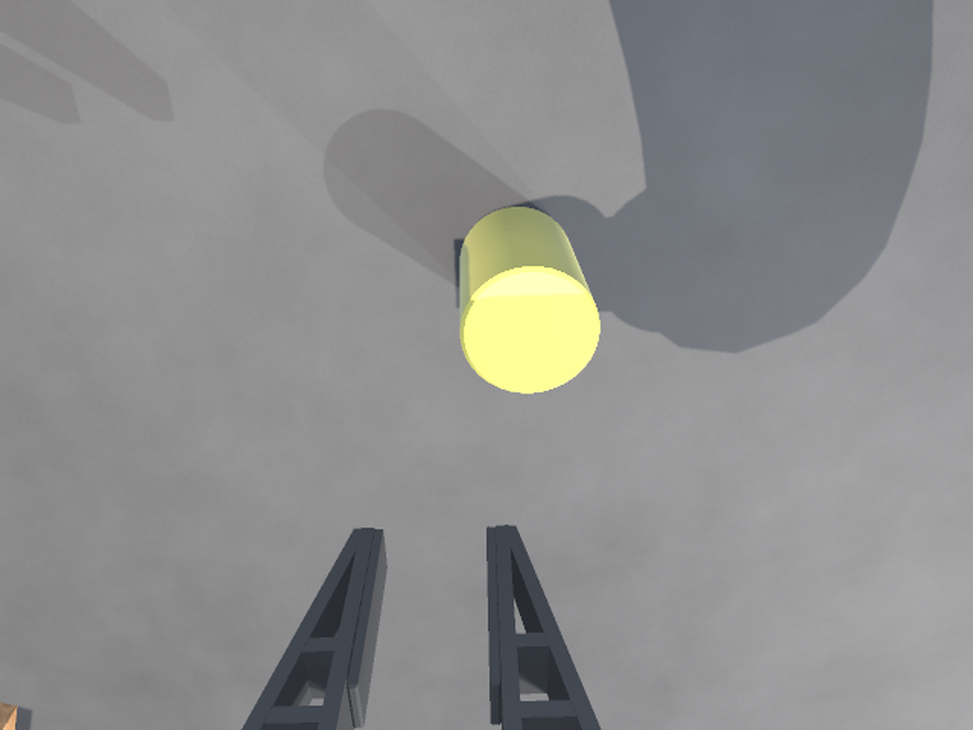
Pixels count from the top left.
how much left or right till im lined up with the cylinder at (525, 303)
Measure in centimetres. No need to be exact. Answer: About 2 centimetres to the right.
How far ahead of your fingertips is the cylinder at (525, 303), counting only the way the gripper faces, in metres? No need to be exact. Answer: About 0.07 metres.
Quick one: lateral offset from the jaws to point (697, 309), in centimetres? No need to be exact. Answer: Maybe 9 centimetres to the right.
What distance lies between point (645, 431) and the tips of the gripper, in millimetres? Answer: 158 millimetres away.
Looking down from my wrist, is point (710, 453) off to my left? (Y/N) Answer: N
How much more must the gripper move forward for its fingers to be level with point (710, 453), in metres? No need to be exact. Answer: Roughly 0.13 metres ahead of the tips.
